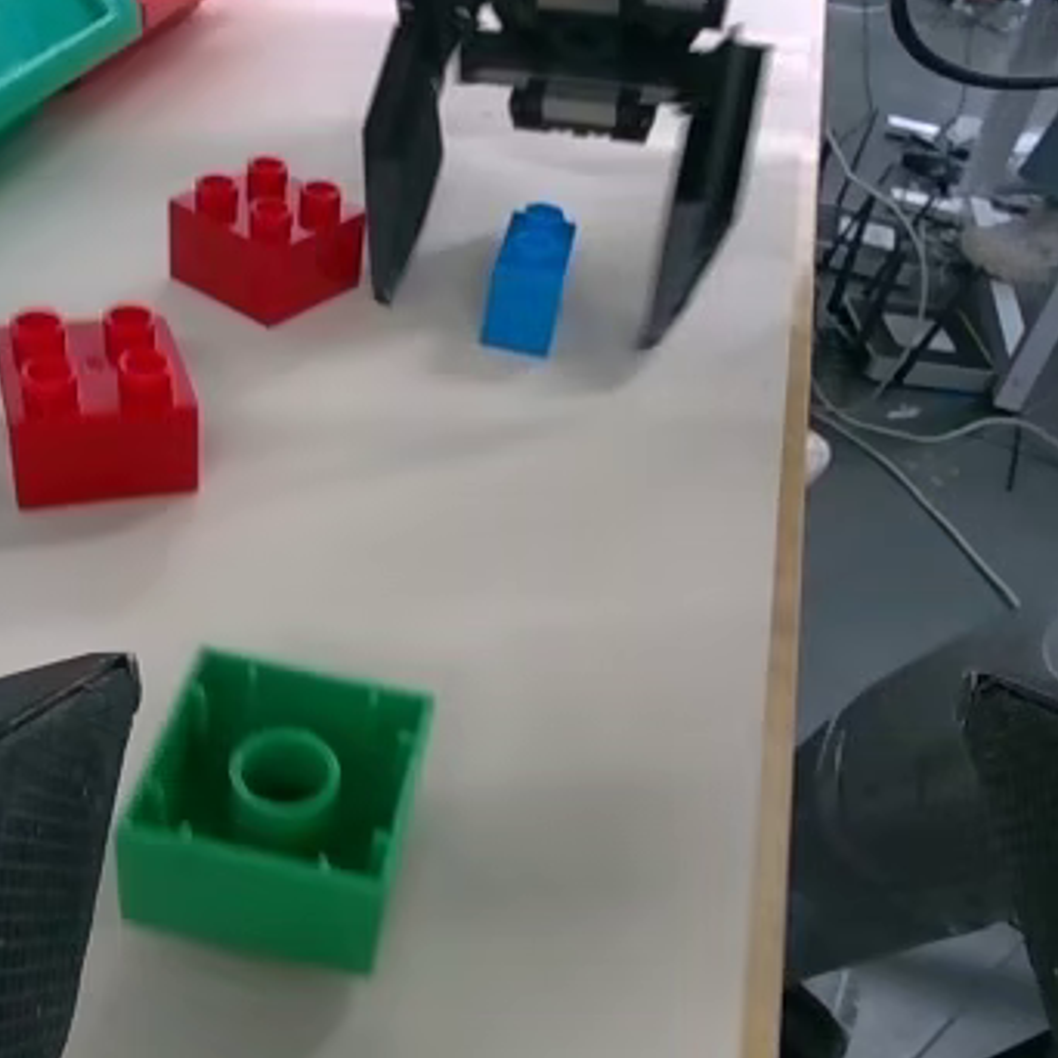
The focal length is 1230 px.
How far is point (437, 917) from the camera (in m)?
0.16
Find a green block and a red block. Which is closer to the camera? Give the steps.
Green block: pixel (267, 808), depth ~ 14.6 cm
Red block: pixel (267, 242), depth ~ 26.0 cm
Compare the depths: 14.6 < 26.0
Answer: green block
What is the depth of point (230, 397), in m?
0.24
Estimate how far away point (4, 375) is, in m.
0.21
